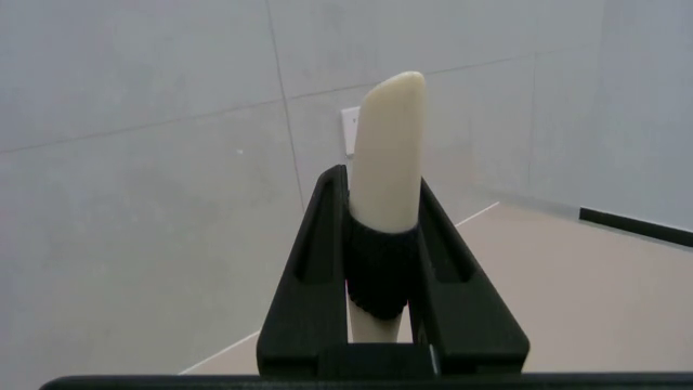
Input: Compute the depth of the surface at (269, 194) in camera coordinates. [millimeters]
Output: 498 mm.
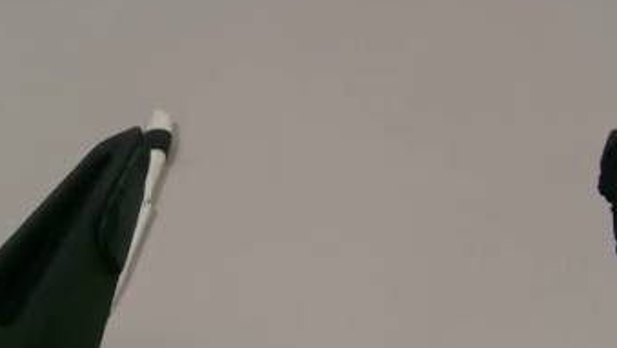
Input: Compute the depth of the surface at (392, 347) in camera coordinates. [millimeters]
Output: 315 mm.
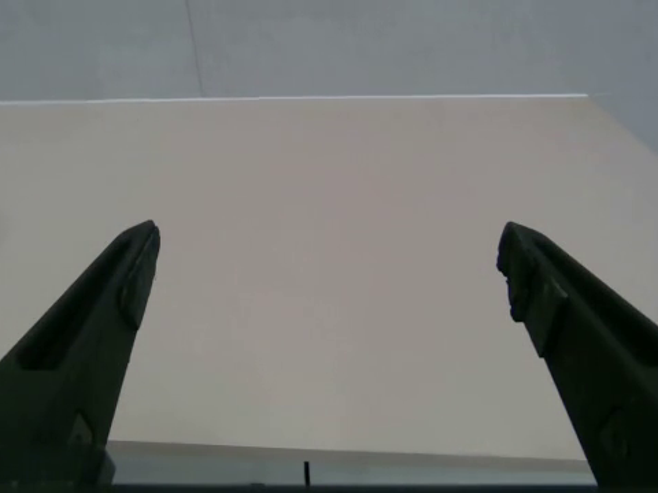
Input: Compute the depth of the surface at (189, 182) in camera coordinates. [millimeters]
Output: 473 mm.
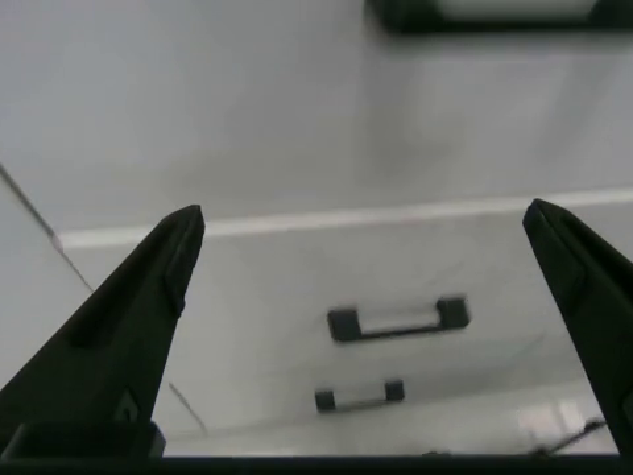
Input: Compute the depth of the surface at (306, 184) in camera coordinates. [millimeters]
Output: 196 mm.
